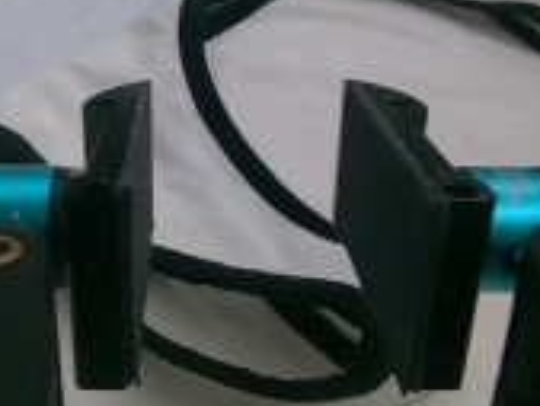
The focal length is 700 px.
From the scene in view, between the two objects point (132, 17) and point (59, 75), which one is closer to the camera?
point (59, 75)

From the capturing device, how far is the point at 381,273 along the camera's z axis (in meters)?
0.10

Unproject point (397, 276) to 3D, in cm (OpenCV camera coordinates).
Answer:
(1.7, 1.0, 9.6)

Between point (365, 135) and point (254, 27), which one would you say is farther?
point (254, 27)

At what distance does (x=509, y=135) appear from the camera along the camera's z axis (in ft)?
0.86

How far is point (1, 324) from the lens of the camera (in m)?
0.06

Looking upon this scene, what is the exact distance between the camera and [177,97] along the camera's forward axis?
0.23m

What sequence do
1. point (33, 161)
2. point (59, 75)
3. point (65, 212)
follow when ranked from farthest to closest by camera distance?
point (59, 75) → point (33, 161) → point (65, 212)

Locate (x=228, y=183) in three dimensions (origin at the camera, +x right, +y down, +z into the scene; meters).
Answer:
(-0.013, -0.006, 0.208)

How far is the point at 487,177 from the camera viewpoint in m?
0.09

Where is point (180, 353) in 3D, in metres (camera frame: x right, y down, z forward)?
(-0.021, 0.035, 0.164)

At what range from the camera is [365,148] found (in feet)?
0.35

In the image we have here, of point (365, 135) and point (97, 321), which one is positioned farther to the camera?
point (365, 135)

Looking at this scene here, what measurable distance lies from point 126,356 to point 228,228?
0.363ft

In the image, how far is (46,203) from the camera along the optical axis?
0.269 feet

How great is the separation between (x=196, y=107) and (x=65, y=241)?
0.15 metres

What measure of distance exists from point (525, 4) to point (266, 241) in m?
0.19

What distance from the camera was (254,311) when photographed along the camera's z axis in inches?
7.13

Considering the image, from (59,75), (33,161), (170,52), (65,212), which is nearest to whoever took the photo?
(65,212)

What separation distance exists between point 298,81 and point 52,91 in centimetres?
8.8

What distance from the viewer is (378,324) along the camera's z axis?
0.10 metres

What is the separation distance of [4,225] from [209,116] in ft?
0.49

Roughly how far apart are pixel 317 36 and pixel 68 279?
0.21m
